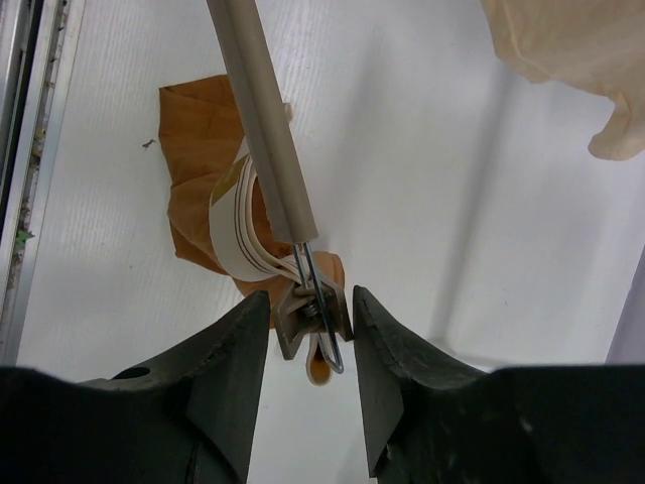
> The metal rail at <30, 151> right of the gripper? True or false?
false
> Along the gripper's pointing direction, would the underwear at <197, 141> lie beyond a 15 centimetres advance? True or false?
true
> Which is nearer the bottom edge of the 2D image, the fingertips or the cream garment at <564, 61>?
the fingertips
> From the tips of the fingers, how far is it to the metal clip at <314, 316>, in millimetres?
about 8 millimetres
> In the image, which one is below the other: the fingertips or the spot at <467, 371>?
the spot at <467, 371>
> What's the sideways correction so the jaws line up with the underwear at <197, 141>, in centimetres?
left 11 centimetres
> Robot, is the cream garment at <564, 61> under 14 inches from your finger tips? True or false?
true
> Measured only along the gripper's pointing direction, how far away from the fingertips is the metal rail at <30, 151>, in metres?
about 0.20 metres
